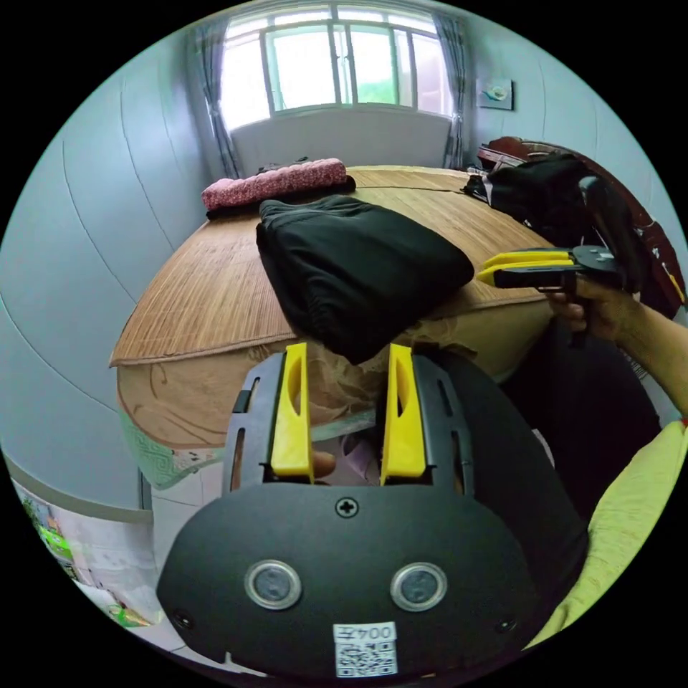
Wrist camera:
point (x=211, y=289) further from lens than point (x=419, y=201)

Nope.

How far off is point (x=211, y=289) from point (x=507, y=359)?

66.7 centimetres.

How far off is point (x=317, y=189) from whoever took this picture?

69.1 centimetres.

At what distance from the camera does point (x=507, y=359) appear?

36.2 centimetres.

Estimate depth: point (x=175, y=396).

28.2 centimetres.

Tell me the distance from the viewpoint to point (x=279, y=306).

31.7 centimetres.

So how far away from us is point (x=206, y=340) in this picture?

28.8 centimetres.

